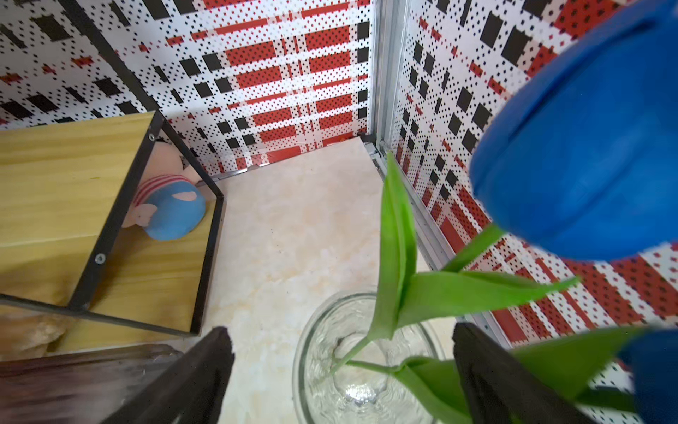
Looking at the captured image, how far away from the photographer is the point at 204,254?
0.361 metres

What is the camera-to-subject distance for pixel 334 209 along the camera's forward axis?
402 mm

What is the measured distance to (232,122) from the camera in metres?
0.422

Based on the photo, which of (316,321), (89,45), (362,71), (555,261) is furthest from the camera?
(362,71)

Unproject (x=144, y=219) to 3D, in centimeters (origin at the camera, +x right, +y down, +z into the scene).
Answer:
(-26.3, 1.3, 31.6)

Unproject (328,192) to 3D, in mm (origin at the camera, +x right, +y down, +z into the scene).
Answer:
(-21, -28, 421)

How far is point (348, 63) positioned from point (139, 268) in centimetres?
44.5

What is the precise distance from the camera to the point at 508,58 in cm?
21.6

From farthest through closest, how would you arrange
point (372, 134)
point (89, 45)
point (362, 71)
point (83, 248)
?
1. point (372, 134)
2. point (362, 71)
3. point (89, 45)
4. point (83, 248)

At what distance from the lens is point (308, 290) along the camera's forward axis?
33.6cm

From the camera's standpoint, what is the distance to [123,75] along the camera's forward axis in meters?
0.238

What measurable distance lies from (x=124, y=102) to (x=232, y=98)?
149mm

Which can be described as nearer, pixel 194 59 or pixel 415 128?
pixel 194 59

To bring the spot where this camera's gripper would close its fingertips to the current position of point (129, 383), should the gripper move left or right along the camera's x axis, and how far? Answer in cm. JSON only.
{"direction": "left", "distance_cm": 19.2}

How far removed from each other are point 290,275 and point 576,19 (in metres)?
0.368

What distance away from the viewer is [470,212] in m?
0.333

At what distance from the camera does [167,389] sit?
6.7 centimetres

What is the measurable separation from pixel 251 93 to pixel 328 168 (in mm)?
173

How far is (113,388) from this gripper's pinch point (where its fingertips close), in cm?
23.8

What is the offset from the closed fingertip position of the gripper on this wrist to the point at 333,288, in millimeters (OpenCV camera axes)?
(-11, 55, 240)

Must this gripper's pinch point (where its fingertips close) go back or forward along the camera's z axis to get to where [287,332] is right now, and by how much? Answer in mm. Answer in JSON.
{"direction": "forward", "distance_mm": 216}

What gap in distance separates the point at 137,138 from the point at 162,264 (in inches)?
7.43

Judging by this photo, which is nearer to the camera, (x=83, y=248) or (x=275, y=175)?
(x=83, y=248)

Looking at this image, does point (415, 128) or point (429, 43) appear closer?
point (429, 43)

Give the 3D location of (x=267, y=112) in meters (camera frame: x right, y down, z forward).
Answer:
(-0.132, -0.161, 0.426)

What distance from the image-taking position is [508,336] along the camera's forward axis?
0.331 metres

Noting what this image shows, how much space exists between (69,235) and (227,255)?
0.189 meters
